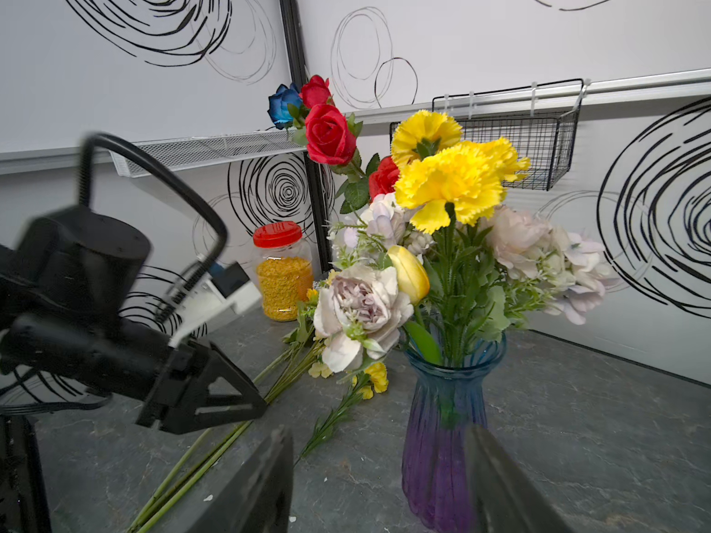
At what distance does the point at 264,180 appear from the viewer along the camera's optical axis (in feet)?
2.825

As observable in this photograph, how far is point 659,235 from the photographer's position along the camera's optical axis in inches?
18.27

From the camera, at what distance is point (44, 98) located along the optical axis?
55.1cm

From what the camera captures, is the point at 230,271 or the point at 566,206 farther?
the point at 566,206

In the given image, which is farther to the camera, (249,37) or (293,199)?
(293,199)

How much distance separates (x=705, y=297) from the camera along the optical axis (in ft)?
1.463

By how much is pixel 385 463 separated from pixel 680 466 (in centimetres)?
37.1

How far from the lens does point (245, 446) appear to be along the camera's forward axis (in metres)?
0.470

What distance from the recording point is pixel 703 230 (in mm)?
426

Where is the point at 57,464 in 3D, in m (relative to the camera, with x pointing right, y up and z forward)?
(-0.434, -0.271, 0.486)

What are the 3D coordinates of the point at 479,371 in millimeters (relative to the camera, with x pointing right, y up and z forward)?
(103, -80, 245)

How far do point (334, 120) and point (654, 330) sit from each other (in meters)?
0.628

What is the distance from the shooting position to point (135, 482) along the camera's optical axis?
1.452 feet

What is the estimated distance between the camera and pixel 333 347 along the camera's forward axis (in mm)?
208

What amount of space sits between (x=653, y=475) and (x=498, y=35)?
65.5cm

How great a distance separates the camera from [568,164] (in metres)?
0.477

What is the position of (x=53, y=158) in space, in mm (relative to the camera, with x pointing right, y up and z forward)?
(-504, 169, 557)

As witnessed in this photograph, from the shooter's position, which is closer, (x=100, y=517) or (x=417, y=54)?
(x=100, y=517)

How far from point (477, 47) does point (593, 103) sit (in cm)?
23.0

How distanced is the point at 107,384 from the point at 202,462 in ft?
0.784

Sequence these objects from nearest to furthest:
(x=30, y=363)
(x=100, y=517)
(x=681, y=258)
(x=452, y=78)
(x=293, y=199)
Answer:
(x=30, y=363), (x=100, y=517), (x=681, y=258), (x=452, y=78), (x=293, y=199)

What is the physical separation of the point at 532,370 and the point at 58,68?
3.105 ft

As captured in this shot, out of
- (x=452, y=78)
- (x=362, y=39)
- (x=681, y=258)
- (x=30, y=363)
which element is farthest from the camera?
(x=362, y=39)
